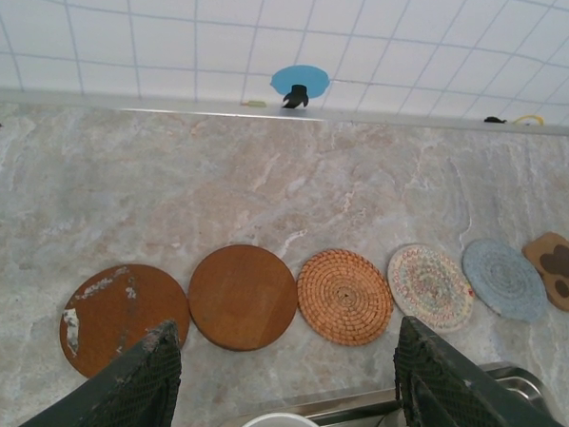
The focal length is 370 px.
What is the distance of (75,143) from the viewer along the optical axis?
44.7cm

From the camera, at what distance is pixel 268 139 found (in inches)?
20.42

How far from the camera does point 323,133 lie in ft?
1.801

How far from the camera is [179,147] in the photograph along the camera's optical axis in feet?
1.562

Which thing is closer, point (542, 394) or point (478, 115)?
point (542, 394)

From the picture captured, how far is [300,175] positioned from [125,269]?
0.243m

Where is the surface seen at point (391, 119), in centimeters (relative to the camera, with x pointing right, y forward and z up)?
(18.0, 62.7, 15.9)

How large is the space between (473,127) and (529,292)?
1.089 feet

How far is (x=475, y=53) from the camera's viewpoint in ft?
1.852

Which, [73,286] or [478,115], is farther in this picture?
[478,115]

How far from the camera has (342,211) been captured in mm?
472

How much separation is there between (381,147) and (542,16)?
0.294m

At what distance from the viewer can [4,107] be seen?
0.454 metres

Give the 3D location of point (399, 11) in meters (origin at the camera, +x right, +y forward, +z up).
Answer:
(0.153, 0.491, 0.269)

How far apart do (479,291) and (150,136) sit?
446 millimetres

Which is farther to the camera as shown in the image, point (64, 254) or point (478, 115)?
point (478, 115)

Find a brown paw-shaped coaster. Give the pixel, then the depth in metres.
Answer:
(554,264), 0.487 metres

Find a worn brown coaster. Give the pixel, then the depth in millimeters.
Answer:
(124, 318), 333 millimeters

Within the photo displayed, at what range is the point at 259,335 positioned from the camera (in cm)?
35.2
